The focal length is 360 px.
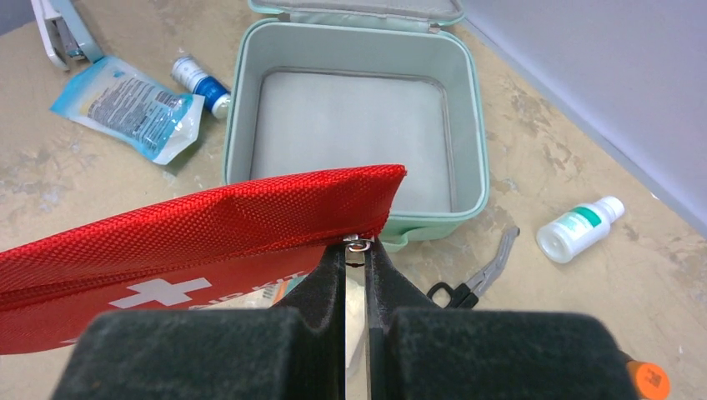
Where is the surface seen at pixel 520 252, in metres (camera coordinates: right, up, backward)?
(0.186, -0.054, -0.418)

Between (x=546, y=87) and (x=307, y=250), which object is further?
(x=546, y=87)

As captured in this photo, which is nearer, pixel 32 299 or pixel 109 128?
pixel 32 299

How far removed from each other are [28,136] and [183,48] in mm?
201

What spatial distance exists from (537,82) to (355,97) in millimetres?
268

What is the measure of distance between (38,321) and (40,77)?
0.444m

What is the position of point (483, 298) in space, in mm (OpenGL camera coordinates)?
(135, -102, -397)

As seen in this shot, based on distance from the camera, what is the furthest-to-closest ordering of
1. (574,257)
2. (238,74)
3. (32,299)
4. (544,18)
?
(544,18) > (574,257) > (238,74) > (32,299)

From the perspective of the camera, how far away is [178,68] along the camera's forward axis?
420 millimetres

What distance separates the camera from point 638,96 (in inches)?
17.33

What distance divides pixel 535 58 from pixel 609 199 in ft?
0.741

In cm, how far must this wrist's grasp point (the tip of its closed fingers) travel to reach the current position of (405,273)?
25.9

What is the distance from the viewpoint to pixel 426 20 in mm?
405

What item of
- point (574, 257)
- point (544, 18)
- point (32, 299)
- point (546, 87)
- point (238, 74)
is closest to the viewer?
point (32, 299)

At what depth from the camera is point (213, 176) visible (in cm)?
41.2

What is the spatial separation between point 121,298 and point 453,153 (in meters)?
0.374

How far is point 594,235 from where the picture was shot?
15.37 inches

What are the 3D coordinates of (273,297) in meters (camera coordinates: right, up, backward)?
(-0.090, -0.095, -0.375)

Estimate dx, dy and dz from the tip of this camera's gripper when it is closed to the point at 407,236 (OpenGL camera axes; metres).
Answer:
(0.047, -0.014, -0.204)

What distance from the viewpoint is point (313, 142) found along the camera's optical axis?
16.96 inches

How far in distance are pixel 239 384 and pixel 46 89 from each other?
0.558 m

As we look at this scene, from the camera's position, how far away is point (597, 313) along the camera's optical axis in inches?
15.92

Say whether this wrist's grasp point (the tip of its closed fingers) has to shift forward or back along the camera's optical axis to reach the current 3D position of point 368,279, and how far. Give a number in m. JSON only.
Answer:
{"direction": "back", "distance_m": 0.050}

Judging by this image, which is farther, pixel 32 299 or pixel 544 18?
pixel 544 18

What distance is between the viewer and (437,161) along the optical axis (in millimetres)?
439

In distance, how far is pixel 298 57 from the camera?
436mm

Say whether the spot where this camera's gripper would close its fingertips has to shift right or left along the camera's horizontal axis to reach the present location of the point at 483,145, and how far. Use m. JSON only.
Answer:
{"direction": "right", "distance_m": 0.126}
